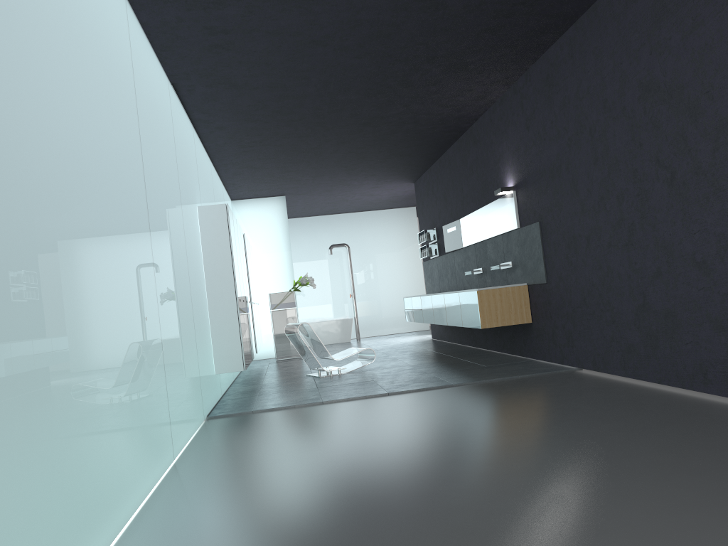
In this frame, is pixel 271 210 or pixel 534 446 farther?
pixel 271 210

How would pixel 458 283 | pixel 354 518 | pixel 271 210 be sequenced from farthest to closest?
pixel 271 210
pixel 458 283
pixel 354 518

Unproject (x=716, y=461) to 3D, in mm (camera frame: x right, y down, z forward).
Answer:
(1965, 974, 3508)

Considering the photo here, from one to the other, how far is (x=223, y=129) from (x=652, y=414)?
6878 mm

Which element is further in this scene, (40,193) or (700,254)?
(700,254)

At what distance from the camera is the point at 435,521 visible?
3.08m

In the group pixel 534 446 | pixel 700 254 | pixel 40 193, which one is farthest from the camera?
pixel 700 254

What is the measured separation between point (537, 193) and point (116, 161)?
5.57 m

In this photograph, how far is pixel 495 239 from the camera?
9902mm

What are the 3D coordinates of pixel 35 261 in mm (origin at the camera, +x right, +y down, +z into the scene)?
(-1383, -107, 2658)

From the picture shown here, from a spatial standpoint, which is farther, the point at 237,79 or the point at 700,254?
the point at 237,79

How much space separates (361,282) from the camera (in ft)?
62.0

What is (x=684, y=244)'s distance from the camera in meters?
5.30

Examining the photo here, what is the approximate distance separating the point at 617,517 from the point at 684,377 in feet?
10.2

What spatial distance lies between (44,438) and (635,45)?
18.4ft

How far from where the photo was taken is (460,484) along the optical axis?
11.9ft

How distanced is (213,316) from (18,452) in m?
5.99

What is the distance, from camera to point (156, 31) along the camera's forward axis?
5.84m

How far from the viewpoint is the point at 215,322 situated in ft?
27.0

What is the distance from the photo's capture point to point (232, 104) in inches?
318

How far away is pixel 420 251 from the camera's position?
47.0 ft

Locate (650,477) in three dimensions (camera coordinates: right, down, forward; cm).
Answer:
(153, 102, 337)

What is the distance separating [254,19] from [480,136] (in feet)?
16.9
